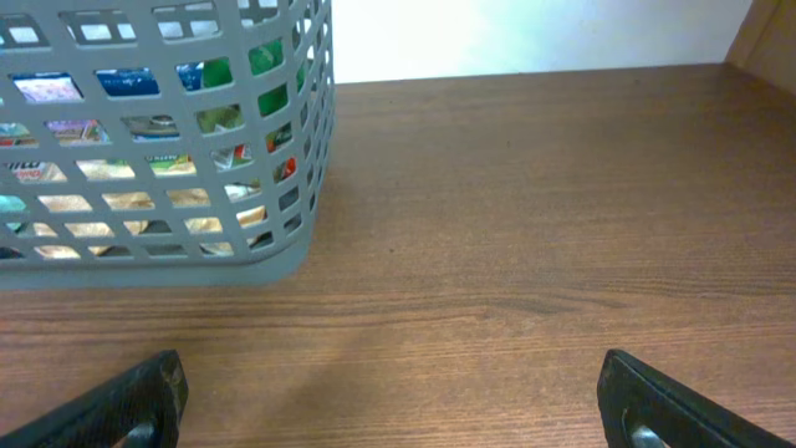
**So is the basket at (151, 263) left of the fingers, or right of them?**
left

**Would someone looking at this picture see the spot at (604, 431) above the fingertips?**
no

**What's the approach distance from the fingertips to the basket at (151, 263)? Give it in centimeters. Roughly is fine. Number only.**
18

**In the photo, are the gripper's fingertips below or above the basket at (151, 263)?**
below

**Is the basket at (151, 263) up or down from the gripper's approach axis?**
down

